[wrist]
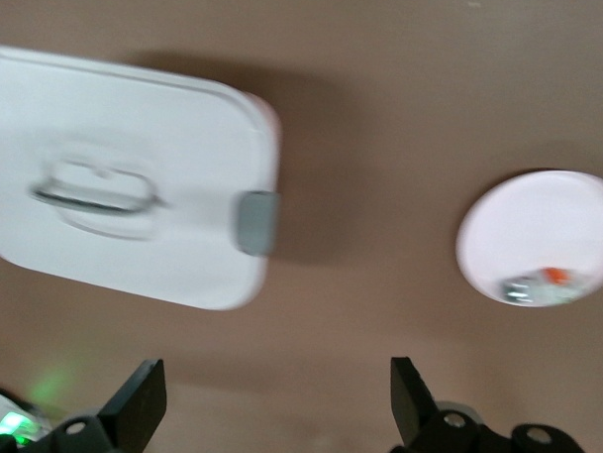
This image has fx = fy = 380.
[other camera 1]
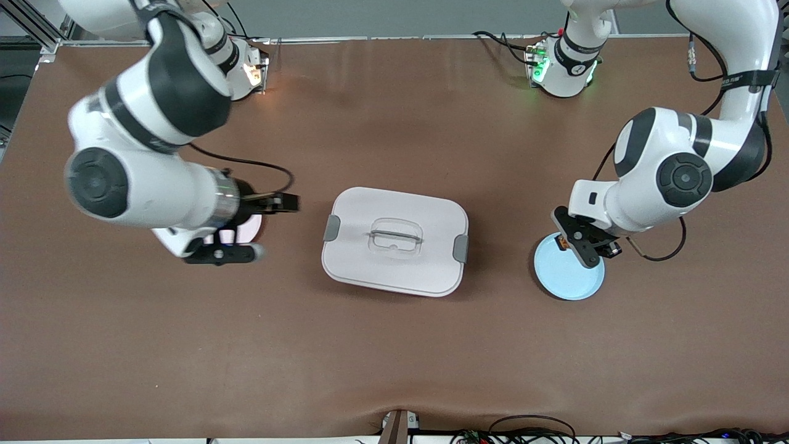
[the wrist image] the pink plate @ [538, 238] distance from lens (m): 0.475
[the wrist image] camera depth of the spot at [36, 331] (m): 0.714
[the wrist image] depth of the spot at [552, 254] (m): 0.481
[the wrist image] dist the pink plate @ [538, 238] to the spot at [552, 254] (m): 0.031
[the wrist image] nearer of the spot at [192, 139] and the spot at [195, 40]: spot at [192, 139]
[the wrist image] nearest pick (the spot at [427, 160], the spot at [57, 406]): spot at [427, 160]
